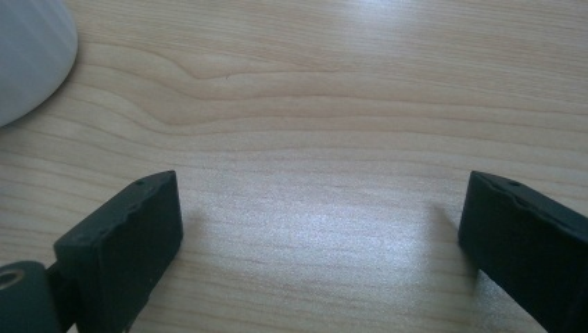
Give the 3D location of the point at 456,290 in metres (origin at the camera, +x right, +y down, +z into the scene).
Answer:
(0.050, 0.038, 0.092)

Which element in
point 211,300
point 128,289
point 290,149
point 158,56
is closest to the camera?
point 128,289

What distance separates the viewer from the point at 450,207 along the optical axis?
103 millimetres

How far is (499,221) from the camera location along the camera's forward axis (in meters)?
0.07

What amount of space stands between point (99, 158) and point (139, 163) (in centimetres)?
1.6

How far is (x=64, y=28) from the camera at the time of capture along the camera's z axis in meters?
0.12

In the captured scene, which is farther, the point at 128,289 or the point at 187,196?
the point at 187,196

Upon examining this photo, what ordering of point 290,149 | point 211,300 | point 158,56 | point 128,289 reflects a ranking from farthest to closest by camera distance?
point 158,56
point 290,149
point 211,300
point 128,289

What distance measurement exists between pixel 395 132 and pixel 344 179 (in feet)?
0.10

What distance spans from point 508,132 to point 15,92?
186 millimetres

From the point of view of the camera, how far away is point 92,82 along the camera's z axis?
0.13 metres

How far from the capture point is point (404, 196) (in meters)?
0.10

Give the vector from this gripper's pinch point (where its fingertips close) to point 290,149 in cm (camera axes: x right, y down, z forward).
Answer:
(-1.0, -1.3, 0.1)

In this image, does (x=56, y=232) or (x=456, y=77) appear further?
(x=456, y=77)

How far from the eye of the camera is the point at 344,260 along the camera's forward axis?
96mm

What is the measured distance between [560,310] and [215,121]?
113 millimetres

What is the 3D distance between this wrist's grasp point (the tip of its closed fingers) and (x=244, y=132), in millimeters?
34

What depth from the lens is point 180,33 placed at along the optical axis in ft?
0.47

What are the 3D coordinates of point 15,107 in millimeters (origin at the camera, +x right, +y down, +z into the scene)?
(-105, -22, 114)

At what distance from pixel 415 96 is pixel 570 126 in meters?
0.06

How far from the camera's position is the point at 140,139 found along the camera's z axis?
0.12 metres

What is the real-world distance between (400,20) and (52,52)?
0.495 ft

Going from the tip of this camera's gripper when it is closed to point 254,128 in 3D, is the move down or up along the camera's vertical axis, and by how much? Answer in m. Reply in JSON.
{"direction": "up", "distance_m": 0.021}

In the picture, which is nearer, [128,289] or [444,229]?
[128,289]

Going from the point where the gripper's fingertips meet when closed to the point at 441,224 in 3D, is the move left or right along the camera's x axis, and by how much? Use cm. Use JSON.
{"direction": "right", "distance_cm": 4.1}

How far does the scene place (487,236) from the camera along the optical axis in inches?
2.97

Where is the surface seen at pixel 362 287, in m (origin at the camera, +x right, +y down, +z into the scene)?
(0.021, 0.037, 0.092)
